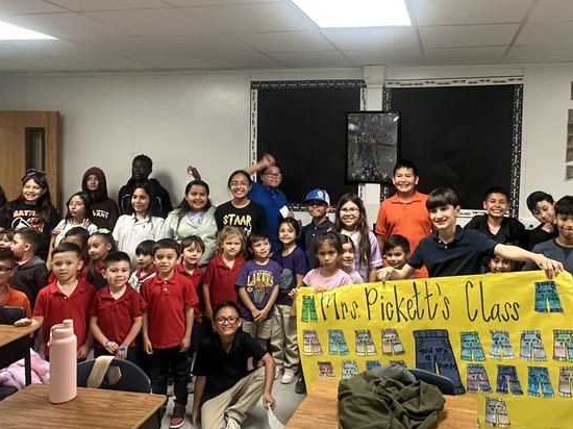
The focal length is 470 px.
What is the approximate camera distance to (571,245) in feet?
8.01

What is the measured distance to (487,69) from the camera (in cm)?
426

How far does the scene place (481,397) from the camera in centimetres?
233

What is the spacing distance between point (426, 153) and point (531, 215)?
1.15 metres

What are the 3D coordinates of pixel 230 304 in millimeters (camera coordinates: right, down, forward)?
(-316, 554, 3169)

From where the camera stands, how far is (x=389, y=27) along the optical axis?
3.07 m

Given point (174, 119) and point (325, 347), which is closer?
point (325, 347)

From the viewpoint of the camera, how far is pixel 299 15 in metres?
2.88

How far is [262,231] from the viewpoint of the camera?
13.0 feet

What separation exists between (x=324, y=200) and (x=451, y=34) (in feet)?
6.07

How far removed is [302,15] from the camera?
288 centimetres

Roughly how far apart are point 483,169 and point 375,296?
8.48 feet

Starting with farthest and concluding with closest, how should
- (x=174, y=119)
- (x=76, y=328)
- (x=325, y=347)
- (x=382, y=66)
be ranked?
1. (x=174, y=119)
2. (x=382, y=66)
3. (x=76, y=328)
4. (x=325, y=347)

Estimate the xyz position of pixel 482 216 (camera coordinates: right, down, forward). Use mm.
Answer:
(1720, -6, 3841)

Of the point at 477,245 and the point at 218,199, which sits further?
the point at 218,199

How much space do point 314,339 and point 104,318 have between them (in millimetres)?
1406

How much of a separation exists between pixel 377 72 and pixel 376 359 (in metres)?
3.05

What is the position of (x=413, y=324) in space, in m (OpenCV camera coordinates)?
(0.68, 0.55, 2.42)

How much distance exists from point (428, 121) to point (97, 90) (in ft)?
12.5

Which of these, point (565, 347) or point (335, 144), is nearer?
point (565, 347)

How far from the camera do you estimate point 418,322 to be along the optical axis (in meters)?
2.41

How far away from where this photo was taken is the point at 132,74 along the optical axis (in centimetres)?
545

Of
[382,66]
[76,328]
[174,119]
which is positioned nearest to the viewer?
[76,328]
